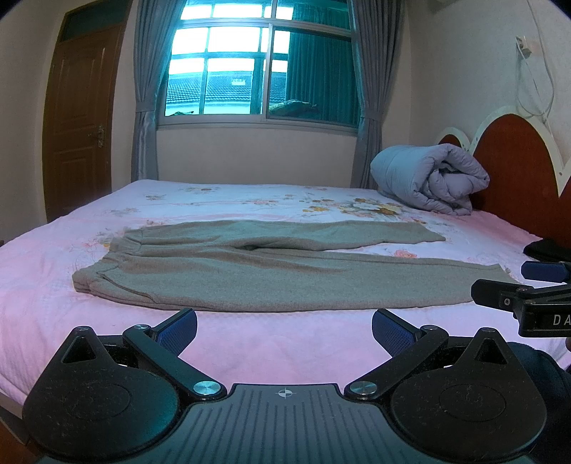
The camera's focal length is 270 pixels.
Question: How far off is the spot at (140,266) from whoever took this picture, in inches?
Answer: 16.2in

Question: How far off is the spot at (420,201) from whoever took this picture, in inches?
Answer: 44.1in

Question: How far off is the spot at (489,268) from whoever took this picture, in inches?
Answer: 20.2in

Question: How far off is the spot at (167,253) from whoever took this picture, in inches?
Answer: 18.5in

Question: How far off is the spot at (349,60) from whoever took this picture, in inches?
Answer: 72.7in

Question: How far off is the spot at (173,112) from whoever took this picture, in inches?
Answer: 71.1in

